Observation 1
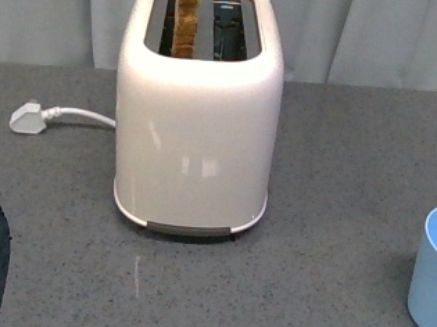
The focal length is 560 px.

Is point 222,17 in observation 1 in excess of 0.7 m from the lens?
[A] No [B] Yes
A
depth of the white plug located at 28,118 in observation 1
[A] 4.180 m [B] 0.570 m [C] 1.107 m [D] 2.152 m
B
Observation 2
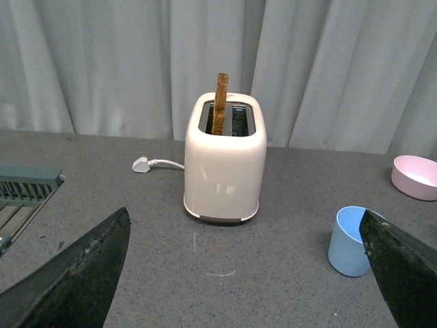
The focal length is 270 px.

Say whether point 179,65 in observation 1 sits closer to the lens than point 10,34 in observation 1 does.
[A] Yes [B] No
A
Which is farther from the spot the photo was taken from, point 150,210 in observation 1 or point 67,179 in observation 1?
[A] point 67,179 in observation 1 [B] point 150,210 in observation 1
A
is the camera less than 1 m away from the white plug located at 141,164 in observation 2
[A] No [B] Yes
B
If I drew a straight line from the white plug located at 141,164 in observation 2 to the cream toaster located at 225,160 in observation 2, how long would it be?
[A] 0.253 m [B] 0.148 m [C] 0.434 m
A
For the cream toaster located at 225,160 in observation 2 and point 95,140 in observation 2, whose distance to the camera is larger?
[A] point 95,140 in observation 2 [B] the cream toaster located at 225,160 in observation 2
A
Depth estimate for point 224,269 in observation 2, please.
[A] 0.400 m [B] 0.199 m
A
